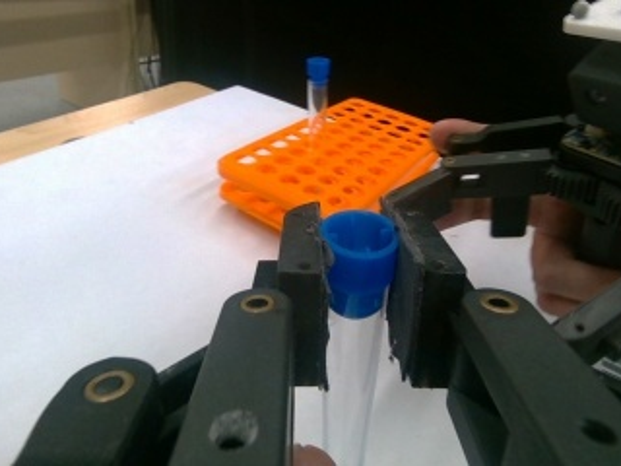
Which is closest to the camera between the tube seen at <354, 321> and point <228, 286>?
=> The tube seen at <354, 321> is closest.
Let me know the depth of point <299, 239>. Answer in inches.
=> Somewhere near 3.6 inches.
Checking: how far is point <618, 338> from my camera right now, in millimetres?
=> I'd say 129 millimetres.
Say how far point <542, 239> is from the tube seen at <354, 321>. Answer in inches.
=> 6.4 inches or so.
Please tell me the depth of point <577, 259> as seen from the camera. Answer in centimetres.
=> The camera is 20.7 centimetres from point <577, 259>.
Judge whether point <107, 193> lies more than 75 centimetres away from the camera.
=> No.
